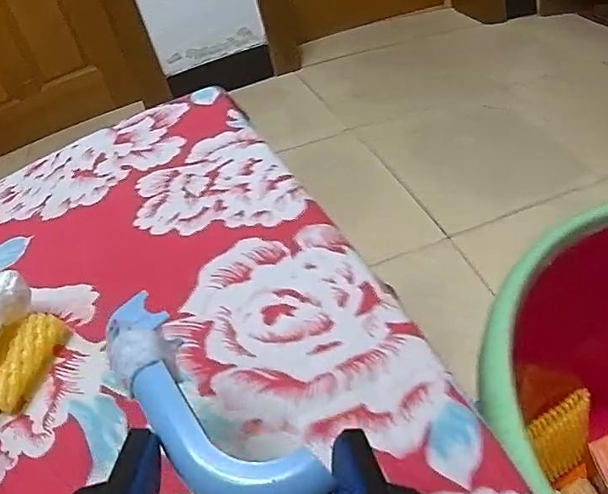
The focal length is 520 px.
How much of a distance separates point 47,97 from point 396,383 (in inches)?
74.10

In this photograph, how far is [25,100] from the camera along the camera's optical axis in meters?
1.661

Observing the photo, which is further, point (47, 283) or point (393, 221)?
point (393, 221)

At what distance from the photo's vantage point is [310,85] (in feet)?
5.343

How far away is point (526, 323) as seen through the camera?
249 mm

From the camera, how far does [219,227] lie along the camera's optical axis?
0.268m

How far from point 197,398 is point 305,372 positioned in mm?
43

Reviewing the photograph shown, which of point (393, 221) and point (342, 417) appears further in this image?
point (393, 221)

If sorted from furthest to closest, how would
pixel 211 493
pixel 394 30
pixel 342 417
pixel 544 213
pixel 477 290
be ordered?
pixel 394 30
pixel 544 213
pixel 477 290
pixel 342 417
pixel 211 493

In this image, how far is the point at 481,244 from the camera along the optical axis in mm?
994

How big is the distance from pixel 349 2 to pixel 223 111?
177.2 cm

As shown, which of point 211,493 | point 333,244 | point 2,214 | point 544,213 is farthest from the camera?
point 544,213

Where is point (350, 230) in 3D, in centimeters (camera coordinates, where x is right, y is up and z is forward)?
(9.7, 3.5, 108.9)

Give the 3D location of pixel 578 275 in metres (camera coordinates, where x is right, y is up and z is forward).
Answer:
(0.164, -0.012, 0.279)

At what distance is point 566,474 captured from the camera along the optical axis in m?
0.361

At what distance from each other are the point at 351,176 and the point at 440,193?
0.217m

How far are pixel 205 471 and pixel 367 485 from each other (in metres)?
0.039

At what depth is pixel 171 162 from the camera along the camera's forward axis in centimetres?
33.0

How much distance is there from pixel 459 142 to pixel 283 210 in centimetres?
110.4

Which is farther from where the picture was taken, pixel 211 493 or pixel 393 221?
pixel 393 221

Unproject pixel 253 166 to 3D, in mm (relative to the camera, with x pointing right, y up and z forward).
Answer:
(-29, 47, 304)

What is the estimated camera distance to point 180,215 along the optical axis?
11.13 inches

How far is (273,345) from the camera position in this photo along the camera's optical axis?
202 millimetres
